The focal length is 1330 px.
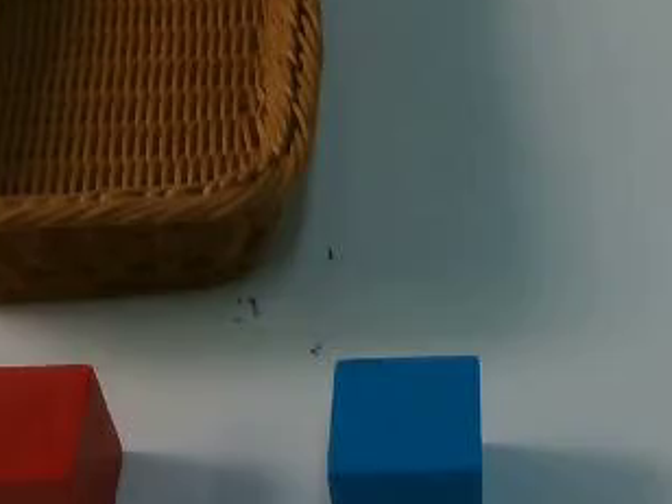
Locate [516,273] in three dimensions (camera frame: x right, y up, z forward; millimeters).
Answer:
(74, -9, 545)

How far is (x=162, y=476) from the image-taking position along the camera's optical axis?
487 mm

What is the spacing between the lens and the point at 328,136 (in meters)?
0.618

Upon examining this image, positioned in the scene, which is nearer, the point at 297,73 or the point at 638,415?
the point at 638,415

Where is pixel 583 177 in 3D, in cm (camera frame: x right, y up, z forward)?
(10.8, 3.2, 58.2)

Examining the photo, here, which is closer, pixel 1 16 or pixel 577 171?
pixel 577 171

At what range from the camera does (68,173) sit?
60.6cm

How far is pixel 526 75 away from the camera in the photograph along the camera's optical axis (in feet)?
2.092

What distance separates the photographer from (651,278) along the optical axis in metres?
0.536

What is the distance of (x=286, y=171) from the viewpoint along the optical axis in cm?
50.0

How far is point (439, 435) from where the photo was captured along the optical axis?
42.4 centimetres

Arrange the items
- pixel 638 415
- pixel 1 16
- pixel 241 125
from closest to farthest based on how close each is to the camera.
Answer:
pixel 638 415 < pixel 241 125 < pixel 1 16

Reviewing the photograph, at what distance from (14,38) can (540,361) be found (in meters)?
0.327

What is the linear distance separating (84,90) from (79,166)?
0.055 metres

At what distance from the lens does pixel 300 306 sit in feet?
1.780

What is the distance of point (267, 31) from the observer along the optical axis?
634 millimetres

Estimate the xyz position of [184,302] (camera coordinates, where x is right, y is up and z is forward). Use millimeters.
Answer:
(-62, -21, 551)

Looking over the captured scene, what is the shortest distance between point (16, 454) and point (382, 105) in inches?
10.59

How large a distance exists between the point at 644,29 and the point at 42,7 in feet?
0.987

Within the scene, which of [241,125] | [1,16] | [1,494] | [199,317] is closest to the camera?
[1,494]

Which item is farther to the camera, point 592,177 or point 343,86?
point 343,86

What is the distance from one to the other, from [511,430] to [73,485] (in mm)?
160

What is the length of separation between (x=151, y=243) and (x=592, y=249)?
0.590 ft
